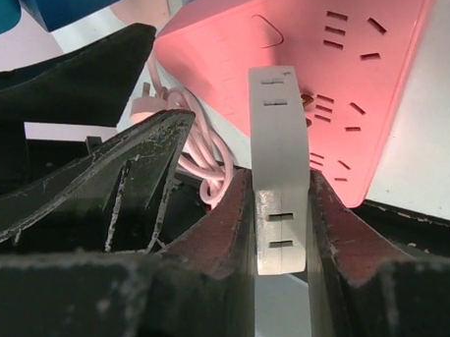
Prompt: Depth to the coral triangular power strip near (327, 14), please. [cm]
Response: 14.5 cm

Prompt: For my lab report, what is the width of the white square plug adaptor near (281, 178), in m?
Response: 0.016 m

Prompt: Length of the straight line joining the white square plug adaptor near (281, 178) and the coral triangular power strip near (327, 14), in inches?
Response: 2.4 in

